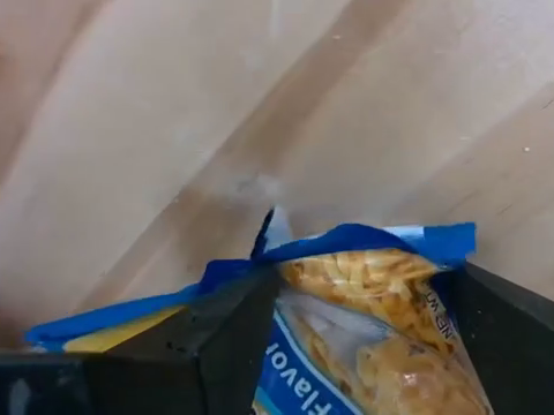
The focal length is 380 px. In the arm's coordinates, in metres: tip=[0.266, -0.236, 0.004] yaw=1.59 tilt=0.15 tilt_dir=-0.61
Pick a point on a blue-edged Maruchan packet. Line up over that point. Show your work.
Blue-edged Maruchan packet: pixel (366, 356)
Spot straight below the gripper: (364, 276)
Gap right in the picture ≈ 0.002 m
Gap up in the picture ≈ -0.015 m
Picture right, in the arm's axes = (cos(yaw), sin(yaw)) = (cos(1.59), sin(1.59)) = (-0.019, 1.000)
Picture up, in the arm's axes = (-sin(yaw), cos(yaw)) = (-1.000, -0.019)
Move = gap right × picture right + gap up × picture up = 0.002 × (-0.019, 1.000) + (-0.015) × (-1.000, -0.019) = (0.015, 0.002) m
New position = tip + move = (0.266, -0.236) + (0.015, 0.002) = (0.281, -0.234) m
Length of the move = √(0.015² + 0.002²) = 0.015 m
Lined up before the move (within 0.02 m)? 0.015 < 0.02, so yes
